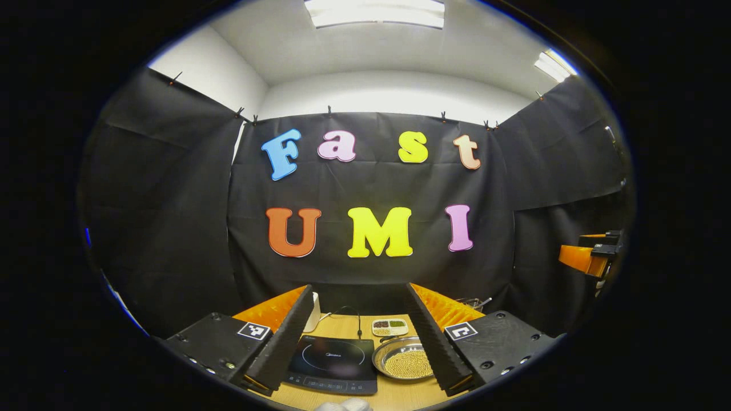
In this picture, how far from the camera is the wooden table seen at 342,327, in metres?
0.645 metres.
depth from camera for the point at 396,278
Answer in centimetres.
88.7 centimetres.
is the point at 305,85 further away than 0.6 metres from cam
Yes.
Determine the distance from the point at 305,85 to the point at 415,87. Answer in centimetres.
118.7 centimetres.
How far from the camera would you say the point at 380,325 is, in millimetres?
653 millimetres.
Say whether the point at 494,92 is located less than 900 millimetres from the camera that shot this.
No.
